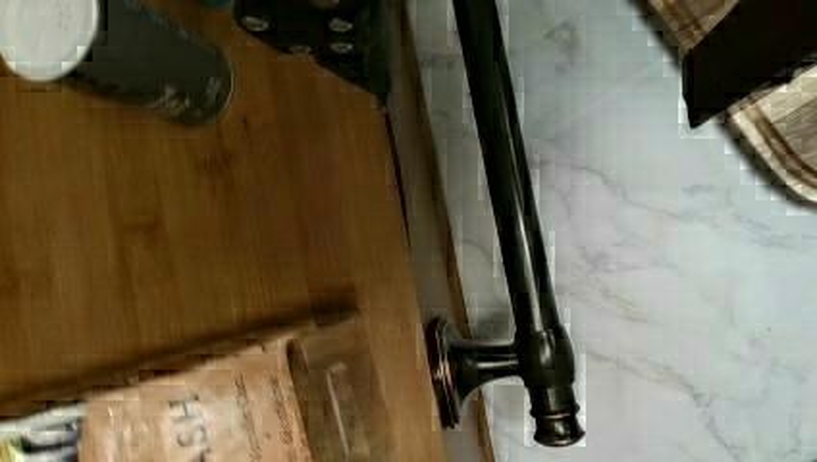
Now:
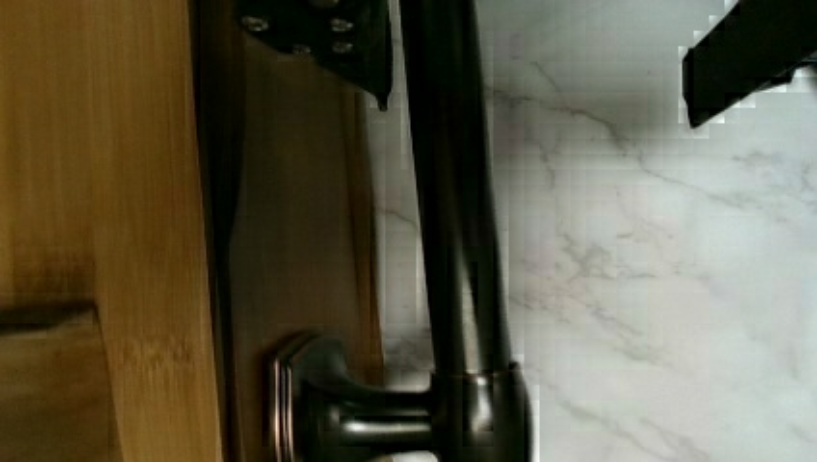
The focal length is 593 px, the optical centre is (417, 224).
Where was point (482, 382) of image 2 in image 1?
[544, 334]
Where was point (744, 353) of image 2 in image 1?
[700, 311]
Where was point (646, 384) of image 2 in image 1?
[640, 336]
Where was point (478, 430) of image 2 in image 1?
[546, 360]
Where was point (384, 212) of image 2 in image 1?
[461, 242]
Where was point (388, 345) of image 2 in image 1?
[472, 326]
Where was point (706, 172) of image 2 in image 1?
[666, 200]
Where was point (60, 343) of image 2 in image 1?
[353, 326]
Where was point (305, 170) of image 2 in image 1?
[426, 224]
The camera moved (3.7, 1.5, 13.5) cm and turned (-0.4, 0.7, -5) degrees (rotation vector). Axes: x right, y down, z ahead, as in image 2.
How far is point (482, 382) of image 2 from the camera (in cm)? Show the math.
Same point in image 1: (544, 334)
Lens distortion: small
Without the rotation = (544, 334) rotated by (0.4, -0.7, 5) degrees = (526, 340)
Parallax in x = 526 − 482 = 44 px
Pixels from centre = 526 − 417 = 109 px
Depth = (focal length × move right − pixels from centre × move ahead) / parallax = (593 × 3.7 − 109 × 13.5) / 44 = (2194.1 − 1471.5) / 44 = 722.6 / 44 = 16.4 cm
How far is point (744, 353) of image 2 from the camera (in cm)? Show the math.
Same point in image 1: (700, 311)
Lens distortion: small
Without the rotation = (700, 311) rotated by (0.4, -0.7, 5) degrees = (682, 330)
Parallax in x = 682 − 744 = -62 px
Pixels from centre = 682 − 417 = 265 px
Depth = (focal length × move right − pixels from centre × move ahead) / parallax = (593 × 3.7 − 265 × 13.5) / (-62) = (2194.1 − 3577.5) / (-62) = -1383.4 / (-62) = 22.3 cm
